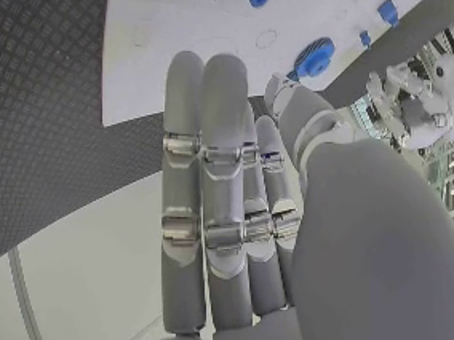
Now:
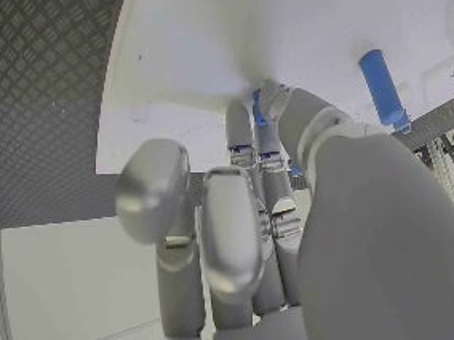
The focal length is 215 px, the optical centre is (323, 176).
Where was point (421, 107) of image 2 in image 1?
out of view
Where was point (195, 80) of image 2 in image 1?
out of view
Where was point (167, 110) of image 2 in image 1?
[166, 20]
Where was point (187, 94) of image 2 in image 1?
out of view
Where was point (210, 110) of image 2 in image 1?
[206, 13]
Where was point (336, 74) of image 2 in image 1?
out of view
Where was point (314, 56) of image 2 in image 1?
out of view
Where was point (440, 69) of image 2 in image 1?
out of view
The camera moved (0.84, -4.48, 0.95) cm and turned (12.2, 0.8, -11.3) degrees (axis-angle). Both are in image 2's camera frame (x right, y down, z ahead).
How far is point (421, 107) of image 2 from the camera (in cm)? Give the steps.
In image 1: out of view, so can't triangulate
Depth ≈ 28.1 cm
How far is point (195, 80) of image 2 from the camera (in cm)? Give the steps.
In image 1: out of view, so can't triangulate
Depth ≈ 10.2 cm
